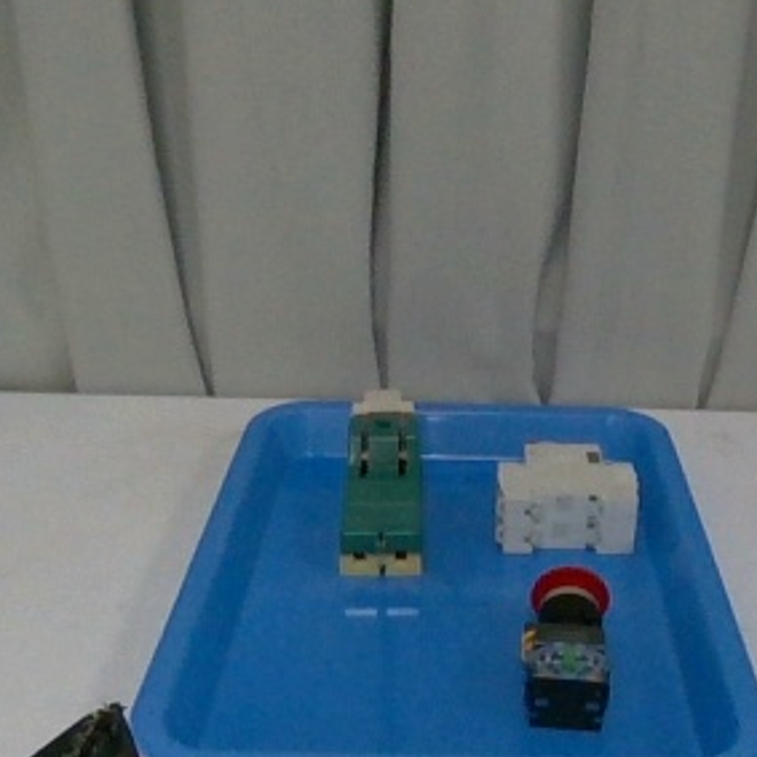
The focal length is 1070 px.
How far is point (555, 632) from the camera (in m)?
0.486
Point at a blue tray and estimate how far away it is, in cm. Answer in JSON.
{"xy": [298, 670], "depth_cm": 51.1}
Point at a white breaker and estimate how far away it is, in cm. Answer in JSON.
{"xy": [565, 496], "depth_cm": 58.2}
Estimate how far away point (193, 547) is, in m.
0.600
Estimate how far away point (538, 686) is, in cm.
46.5
